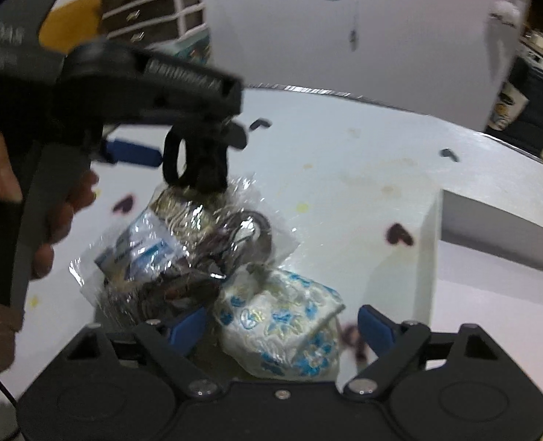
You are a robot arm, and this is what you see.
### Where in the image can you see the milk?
This photo doesn't show any milk.

